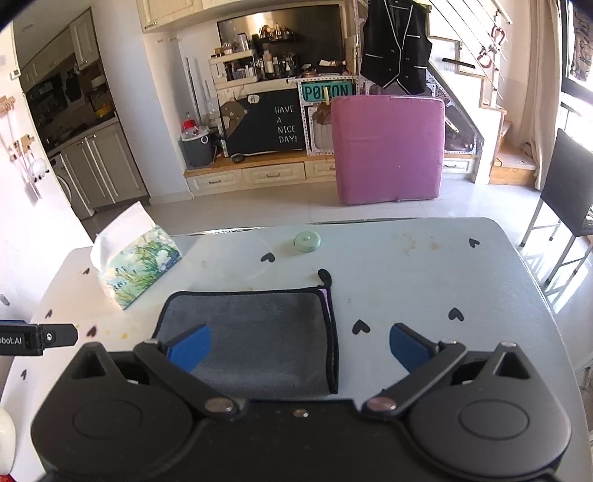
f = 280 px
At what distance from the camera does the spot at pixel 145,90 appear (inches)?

59.1 inches.

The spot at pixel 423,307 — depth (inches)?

15.9 inches.

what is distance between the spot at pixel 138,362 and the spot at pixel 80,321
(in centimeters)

58.3 centimeters.

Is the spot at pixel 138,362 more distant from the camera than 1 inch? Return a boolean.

True

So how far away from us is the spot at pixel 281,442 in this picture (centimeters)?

4.5 centimeters.

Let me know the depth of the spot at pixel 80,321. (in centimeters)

44.7 centimeters.

